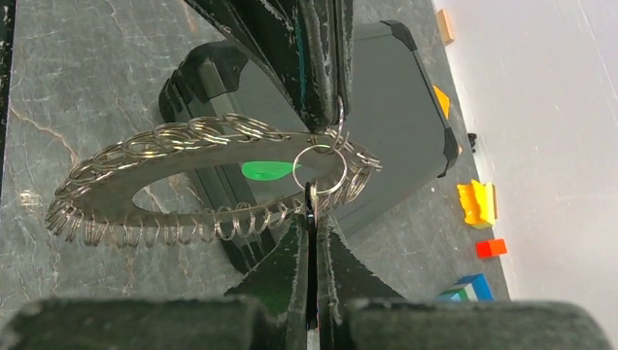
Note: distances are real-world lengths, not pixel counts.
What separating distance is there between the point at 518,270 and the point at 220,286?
0.555 metres

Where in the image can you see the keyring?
[152,149]

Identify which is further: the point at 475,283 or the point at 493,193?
the point at 493,193

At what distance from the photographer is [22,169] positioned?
13.29 inches

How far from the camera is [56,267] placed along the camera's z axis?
1.083ft

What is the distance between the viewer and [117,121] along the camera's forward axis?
395 mm

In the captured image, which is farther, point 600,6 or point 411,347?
point 600,6

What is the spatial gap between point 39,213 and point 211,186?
137 millimetres

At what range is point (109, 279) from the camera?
13.77 inches

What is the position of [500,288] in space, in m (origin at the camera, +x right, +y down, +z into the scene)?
(0.324, 0.191, 0.697)

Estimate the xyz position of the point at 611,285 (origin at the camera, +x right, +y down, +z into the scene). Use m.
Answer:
(0.453, 0.165, 0.613)

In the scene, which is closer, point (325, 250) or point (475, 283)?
point (325, 250)

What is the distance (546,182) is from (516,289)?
0.631 feet

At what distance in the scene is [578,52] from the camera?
2.207ft

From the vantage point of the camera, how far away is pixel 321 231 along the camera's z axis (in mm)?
122

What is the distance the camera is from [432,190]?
0.662m

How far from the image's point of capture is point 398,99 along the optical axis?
0.499m

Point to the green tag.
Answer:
(264,170)

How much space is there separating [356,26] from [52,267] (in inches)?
15.32
